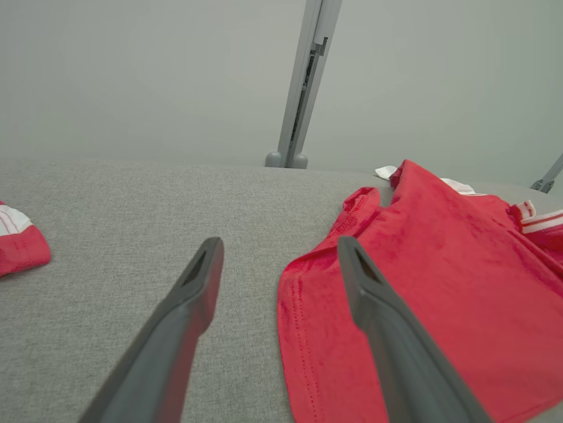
ok so pixel (246, 83) and pixel (536, 244), which one is further away from the camera in this shot
Answer in JSON.
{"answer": "pixel (246, 83)"}
Camera-to-pixel (128, 67) range in centimeters? Answer in JSON.
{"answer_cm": 56.3}
Pixel (218, 97) — depth in centimeters? Answer in JSON.
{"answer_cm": 63.5}
